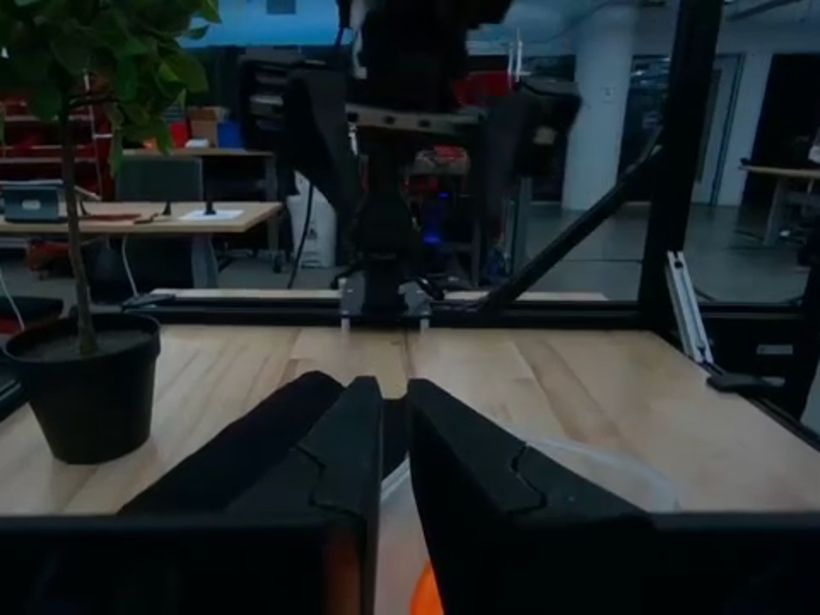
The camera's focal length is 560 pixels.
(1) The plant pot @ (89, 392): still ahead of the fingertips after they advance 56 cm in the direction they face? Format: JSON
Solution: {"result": false}
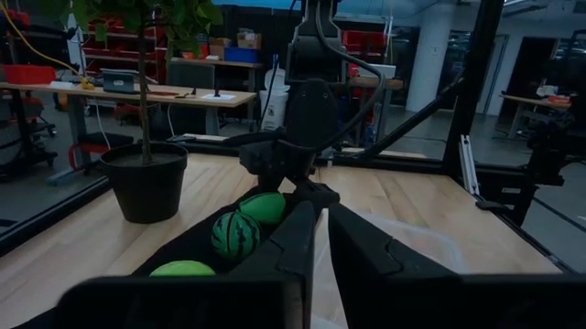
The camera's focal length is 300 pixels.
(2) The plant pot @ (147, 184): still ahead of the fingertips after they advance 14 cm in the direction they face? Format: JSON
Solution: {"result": true}
